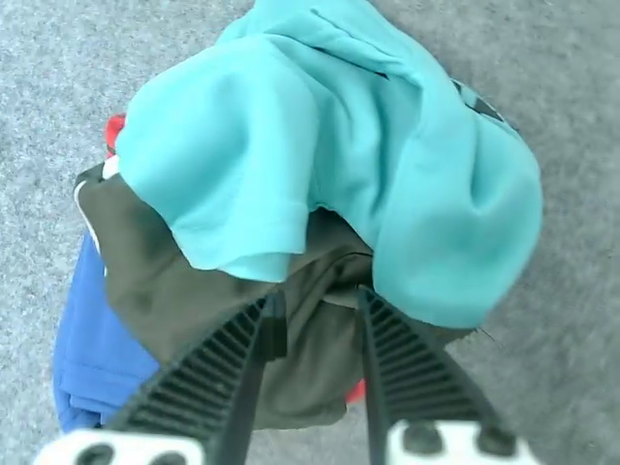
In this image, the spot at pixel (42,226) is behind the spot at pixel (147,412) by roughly 203 mm.
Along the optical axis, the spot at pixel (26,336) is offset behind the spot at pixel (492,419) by 218 mm.
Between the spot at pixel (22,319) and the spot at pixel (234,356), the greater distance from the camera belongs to the spot at pixel (22,319).
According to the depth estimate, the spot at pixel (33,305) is 295 mm from the camera.
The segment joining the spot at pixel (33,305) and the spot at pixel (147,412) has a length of 259 mm.
